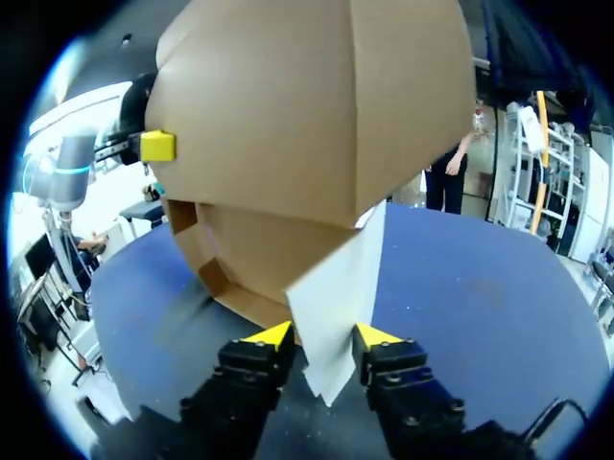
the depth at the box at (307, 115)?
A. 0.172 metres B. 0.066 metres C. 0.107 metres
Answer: B.
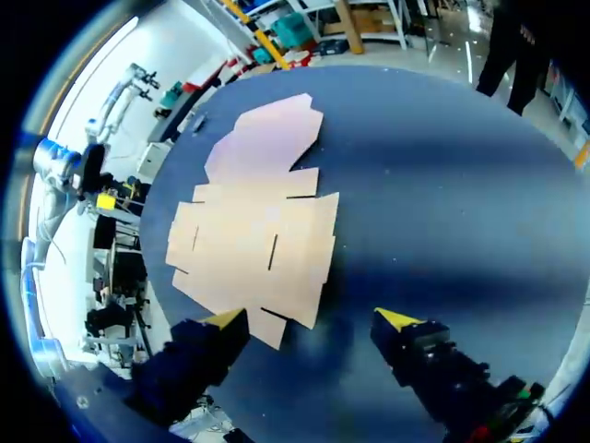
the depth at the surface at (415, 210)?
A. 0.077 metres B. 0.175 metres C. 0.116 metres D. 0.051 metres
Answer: B.
